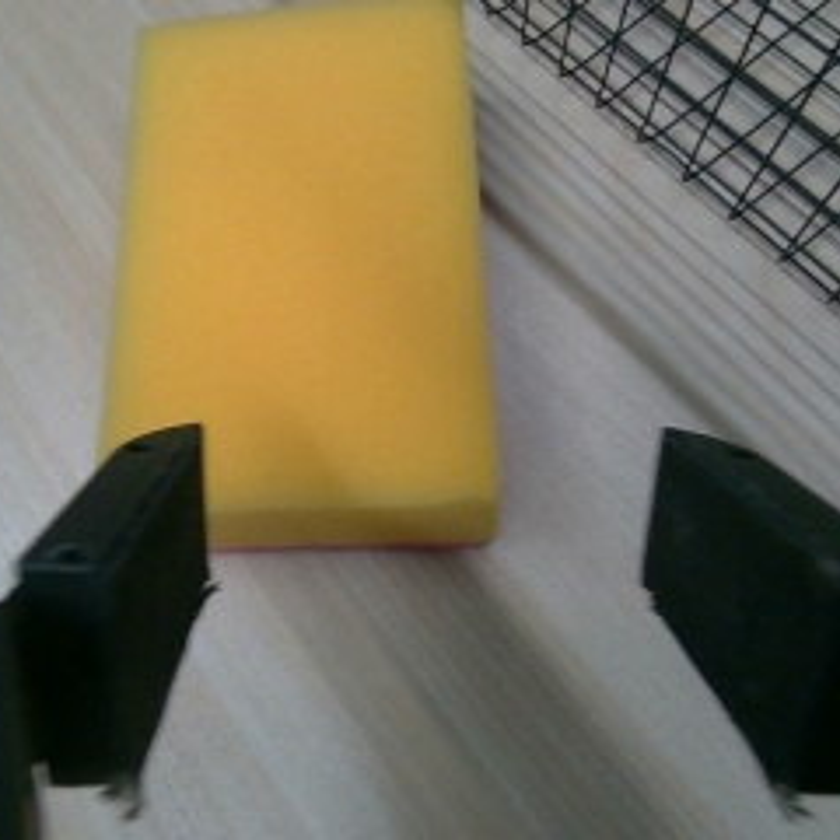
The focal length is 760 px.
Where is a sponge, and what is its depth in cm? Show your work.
Position in the image: (306, 264)
Opposite edges: (117, 278), (481, 271)
Size in the image = √((481 - 117)² + (278 - 271)²) = 364 px
Real size ≈ 6.8 cm
Depth = focal length × real size / size in the image = 760 × 6.8 / 364 = 14.2 cm
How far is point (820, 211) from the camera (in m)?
0.16
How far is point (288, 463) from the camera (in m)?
0.13
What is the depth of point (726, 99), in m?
0.17
